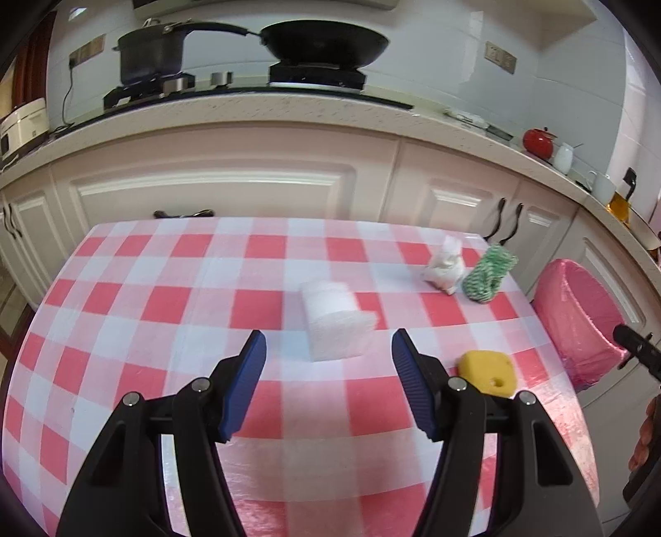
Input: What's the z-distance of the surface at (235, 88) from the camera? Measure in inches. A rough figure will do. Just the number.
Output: 13
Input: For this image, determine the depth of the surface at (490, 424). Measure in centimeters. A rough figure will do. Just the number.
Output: 6
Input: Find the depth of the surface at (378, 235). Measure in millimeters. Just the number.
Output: 405
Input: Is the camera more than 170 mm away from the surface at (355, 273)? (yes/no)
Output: Yes.
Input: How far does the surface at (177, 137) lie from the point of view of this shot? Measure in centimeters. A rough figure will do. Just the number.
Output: 30
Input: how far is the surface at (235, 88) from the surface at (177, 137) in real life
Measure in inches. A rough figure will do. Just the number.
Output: 5
